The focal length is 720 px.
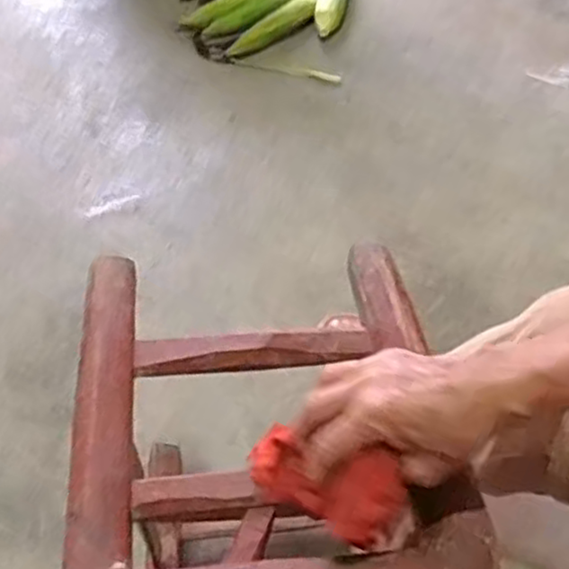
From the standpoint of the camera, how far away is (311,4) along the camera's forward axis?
1.61 meters

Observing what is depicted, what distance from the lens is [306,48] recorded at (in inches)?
61.41

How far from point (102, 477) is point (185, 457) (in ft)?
1.42

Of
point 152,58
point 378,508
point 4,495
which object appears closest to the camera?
point 378,508

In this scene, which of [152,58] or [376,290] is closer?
[376,290]

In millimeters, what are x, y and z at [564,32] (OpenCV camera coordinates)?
(640, -576, 1620)

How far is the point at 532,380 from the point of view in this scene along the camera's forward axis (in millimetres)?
401

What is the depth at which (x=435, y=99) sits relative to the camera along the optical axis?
1457 millimetres

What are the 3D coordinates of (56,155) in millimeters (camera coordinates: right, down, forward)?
(-445, -253, 1384)

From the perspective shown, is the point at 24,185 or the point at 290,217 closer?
the point at 290,217

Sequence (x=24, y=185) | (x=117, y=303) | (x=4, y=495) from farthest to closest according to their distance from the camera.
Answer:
(x=24, y=185) > (x=4, y=495) > (x=117, y=303)

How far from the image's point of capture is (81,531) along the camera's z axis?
44.9 cm

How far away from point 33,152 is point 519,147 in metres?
0.93

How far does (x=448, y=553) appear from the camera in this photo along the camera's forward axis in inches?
17.64

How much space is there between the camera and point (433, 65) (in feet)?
5.22

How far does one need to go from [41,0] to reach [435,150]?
1.12m

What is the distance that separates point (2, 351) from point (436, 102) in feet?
3.11

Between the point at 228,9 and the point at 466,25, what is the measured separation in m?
0.56

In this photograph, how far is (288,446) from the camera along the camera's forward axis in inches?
19.05

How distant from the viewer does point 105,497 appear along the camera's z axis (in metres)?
0.47

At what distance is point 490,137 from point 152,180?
64.6 centimetres

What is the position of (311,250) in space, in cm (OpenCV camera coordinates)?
(4.4, -5.7, 117.3)

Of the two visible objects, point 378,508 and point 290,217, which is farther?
point 290,217
